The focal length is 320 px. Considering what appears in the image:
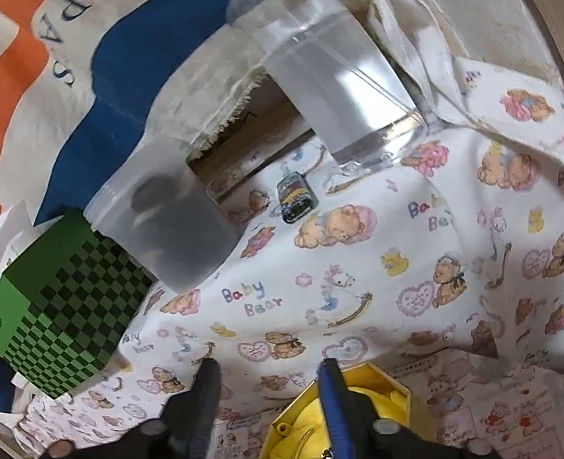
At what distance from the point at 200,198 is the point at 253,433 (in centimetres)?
21.6

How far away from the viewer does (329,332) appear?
21.4 cm

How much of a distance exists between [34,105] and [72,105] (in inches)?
1.74

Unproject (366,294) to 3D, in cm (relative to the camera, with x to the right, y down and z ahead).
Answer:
(5.3, 3.9, 19.0)

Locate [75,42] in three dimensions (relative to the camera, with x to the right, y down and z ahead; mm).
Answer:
(-148, -149, 172)

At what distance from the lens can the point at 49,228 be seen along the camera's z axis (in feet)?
0.856

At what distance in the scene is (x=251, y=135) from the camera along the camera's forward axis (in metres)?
0.296

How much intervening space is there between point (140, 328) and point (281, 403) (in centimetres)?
14.7

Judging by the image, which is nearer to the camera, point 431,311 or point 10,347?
point 431,311

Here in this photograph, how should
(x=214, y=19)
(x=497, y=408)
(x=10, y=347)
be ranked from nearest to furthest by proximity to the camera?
1. (x=497, y=408)
2. (x=214, y=19)
3. (x=10, y=347)

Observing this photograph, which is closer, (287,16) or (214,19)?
(287,16)

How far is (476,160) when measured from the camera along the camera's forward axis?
5.81 inches

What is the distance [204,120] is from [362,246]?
0.453 ft

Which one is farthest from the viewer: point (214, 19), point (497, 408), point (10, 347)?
point (10, 347)

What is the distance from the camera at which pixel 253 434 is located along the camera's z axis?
0.825 feet

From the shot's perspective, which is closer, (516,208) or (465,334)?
(516,208)

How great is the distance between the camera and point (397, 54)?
155 millimetres

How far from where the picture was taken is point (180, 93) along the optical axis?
201 millimetres

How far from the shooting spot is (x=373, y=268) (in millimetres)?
183

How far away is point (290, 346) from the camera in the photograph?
23.1 cm

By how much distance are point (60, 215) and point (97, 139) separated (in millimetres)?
115

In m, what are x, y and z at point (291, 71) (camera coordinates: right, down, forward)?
(0.007, -0.102, 0.187)
